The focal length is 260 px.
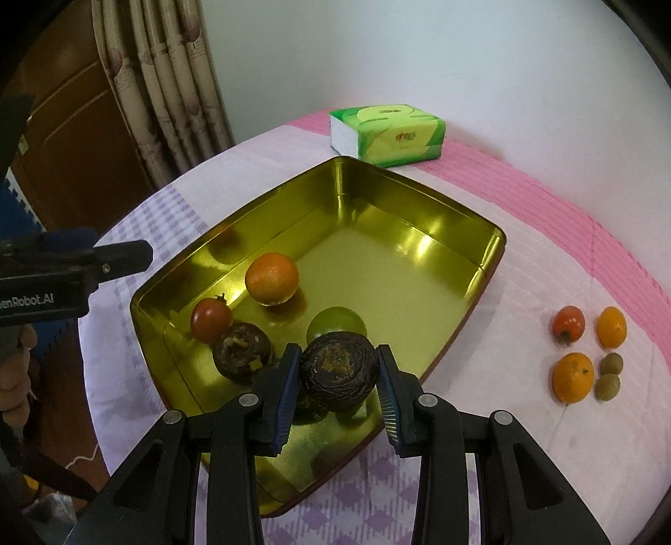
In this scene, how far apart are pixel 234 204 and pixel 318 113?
340mm

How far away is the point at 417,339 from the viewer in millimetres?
168

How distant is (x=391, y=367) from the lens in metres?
0.10

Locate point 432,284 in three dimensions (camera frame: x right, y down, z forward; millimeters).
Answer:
(74, 0, 192)

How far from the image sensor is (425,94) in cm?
34.1

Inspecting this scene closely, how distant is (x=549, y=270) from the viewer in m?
0.19

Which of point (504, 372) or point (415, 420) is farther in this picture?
point (504, 372)

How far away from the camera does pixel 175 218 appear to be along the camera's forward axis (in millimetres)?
280

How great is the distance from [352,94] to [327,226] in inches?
16.05

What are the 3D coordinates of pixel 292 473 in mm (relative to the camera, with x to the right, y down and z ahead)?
(-27, 111, 121)

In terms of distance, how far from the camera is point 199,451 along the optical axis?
2.41 inches

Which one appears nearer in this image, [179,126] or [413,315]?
[413,315]

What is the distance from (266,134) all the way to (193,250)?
1.146 feet

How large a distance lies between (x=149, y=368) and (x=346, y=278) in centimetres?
15.5

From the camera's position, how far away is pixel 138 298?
0.496 feet

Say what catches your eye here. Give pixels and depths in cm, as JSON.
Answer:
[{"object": "gold tray", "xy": [424, 201], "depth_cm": 20.1}, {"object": "green-and-white tissue box", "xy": [388, 136], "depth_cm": 26.7}]

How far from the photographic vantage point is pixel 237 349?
0.15 m

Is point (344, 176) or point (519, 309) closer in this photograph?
point (519, 309)
